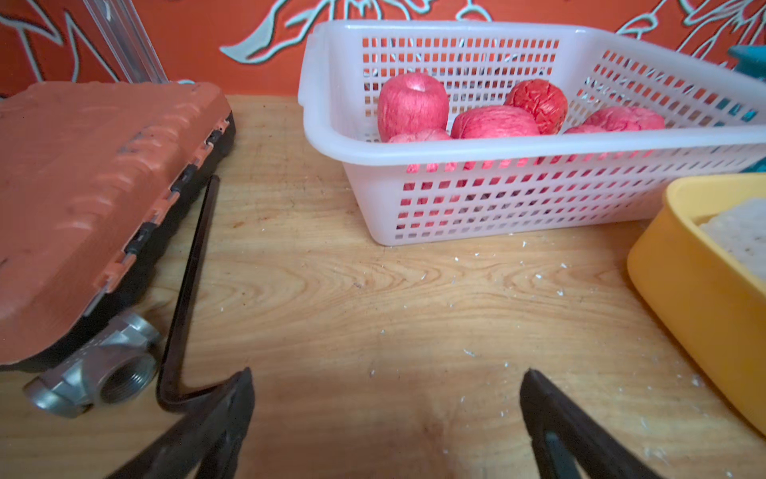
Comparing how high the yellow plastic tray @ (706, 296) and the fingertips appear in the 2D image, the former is higher.
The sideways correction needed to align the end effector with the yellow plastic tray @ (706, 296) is 179 mm to the right.
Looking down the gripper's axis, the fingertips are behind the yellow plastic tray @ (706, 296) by 56 mm.
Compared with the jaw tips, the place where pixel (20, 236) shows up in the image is higher.
